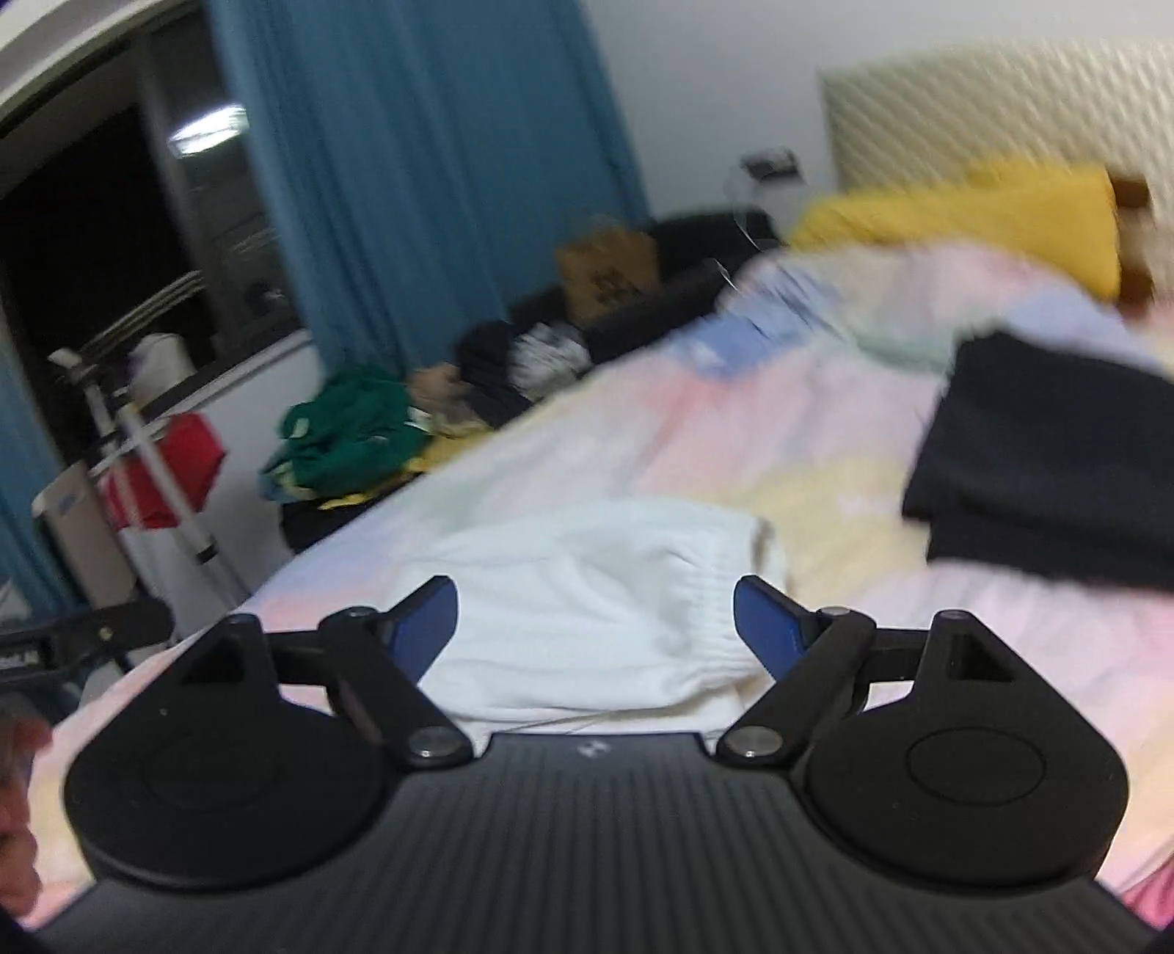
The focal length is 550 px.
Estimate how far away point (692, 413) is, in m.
0.73
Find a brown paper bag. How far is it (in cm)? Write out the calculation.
Position in the image: (609, 269)
Edge pixels: (564, 290), (656, 251)
Size in pixels = sqrt((656 - 564)^2 + (290 - 251)^2) = 100 px
True size: about 35.6 cm
Distance = focal length * true size / size in pixels = 550 * 35.6 / 100 = 195.8 cm
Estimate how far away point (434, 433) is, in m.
1.50
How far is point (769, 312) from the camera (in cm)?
95.6
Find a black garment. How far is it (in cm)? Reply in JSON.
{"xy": [1045, 465], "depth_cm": 35.3}
